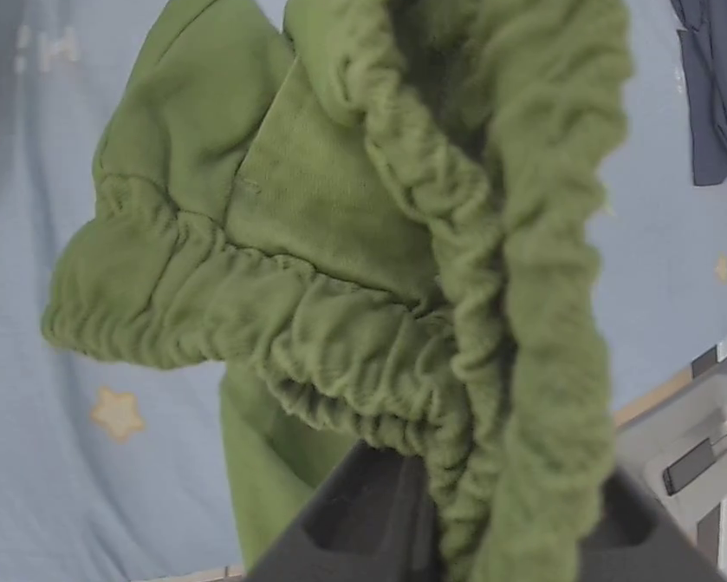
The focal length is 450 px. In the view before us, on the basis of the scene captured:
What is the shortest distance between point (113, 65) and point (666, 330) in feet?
1.827

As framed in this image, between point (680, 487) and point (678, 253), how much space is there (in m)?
0.258

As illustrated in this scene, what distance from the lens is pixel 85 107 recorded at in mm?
270

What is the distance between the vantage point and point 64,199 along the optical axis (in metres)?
0.277

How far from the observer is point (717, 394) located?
0.443m

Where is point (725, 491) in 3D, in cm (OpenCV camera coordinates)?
(38.9, 26.6, 41.6)

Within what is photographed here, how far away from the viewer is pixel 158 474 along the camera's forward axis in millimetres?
319

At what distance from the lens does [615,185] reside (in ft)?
1.258

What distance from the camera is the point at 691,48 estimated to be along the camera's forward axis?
1.274 ft

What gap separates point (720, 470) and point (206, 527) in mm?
509

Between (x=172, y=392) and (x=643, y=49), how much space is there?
54.2 centimetres

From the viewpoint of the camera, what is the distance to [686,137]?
15.91 inches

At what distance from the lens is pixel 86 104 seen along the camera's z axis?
10.63 inches

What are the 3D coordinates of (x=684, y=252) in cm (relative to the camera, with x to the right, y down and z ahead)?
(35.3, -2.3, 42.2)

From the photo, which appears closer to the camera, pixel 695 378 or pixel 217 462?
pixel 217 462

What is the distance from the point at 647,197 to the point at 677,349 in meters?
0.181

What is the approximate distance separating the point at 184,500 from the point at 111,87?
285mm

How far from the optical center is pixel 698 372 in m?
0.475

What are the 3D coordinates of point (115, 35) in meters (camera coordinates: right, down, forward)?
(-0.180, -0.158, 0.266)

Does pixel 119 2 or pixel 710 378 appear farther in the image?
pixel 710 378

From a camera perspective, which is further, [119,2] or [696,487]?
[696,487]
